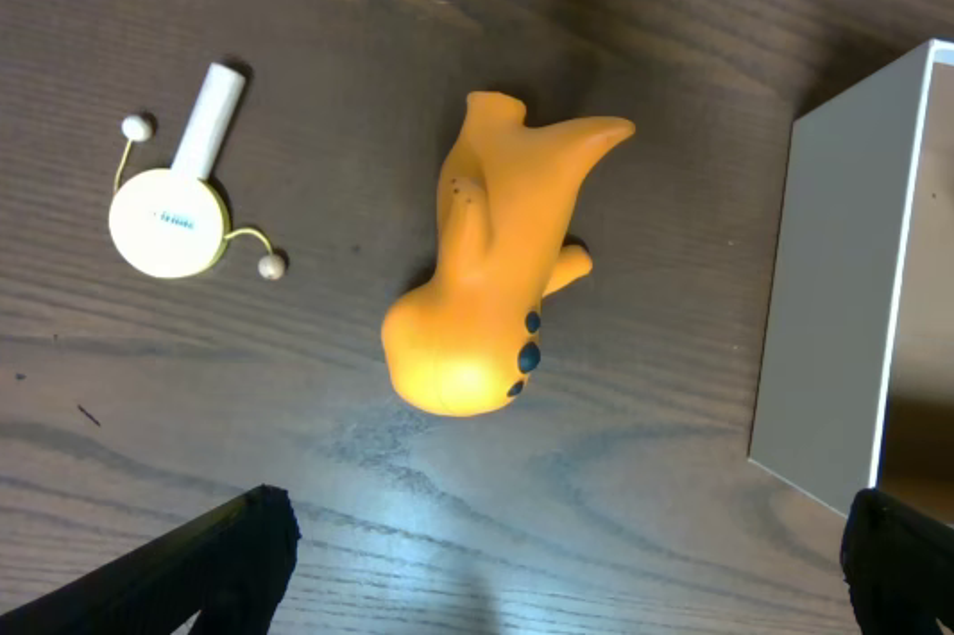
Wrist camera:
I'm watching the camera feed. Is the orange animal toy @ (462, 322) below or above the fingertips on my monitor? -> The orange animal toy @ (462, 322) appears above the fingertips in the image.
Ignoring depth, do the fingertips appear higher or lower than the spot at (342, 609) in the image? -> In the image, the fingertips appear higher than the spot at (342, 609).
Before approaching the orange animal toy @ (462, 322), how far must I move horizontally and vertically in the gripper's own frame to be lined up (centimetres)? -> Move the gripper 3.9 centimetres left and 3.4 centimetres down.
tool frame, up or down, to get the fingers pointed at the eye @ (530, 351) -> To aim directly at the eye @ (530, 351), the end effector must shift, in its own frame, down.
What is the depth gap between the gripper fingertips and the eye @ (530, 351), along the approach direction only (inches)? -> 5.5 inches along the approach axis.
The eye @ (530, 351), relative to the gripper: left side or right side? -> Hmm, left.
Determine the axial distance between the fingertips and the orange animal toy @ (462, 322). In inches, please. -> About 5.4 inches, forward only.
